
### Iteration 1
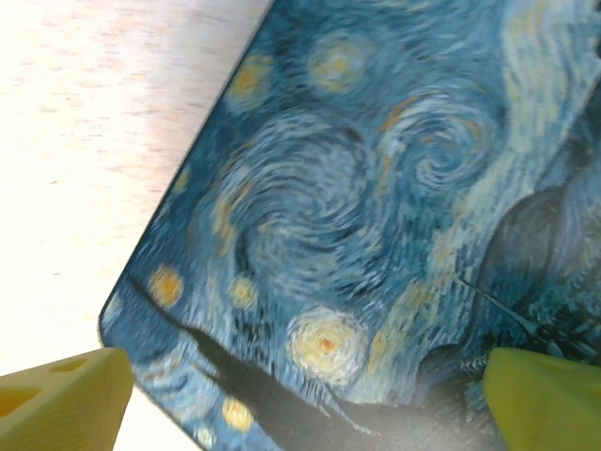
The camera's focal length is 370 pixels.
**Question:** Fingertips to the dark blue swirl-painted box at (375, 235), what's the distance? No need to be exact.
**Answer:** Something like 4cm.


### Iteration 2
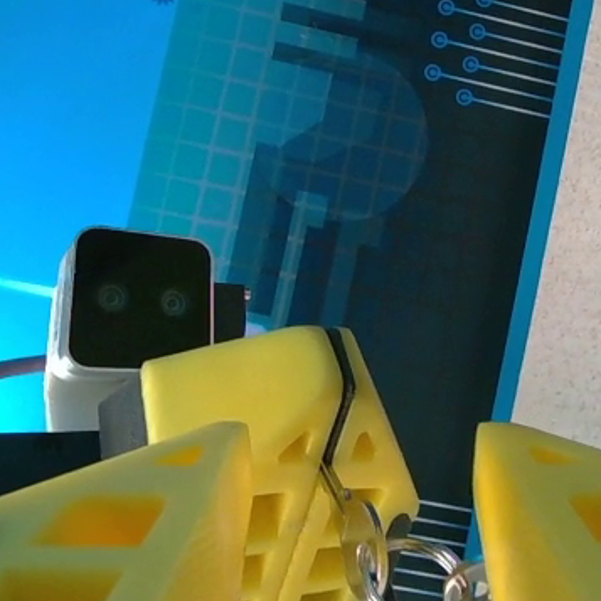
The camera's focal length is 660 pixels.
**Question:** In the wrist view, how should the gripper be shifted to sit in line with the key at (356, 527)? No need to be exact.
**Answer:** You'd go 0cm to the left and 3cm down.


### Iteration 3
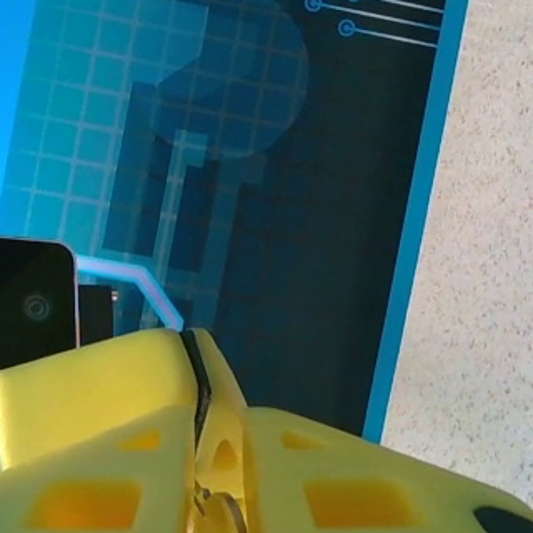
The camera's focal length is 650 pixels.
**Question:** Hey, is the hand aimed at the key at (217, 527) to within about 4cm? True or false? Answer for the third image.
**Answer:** True.

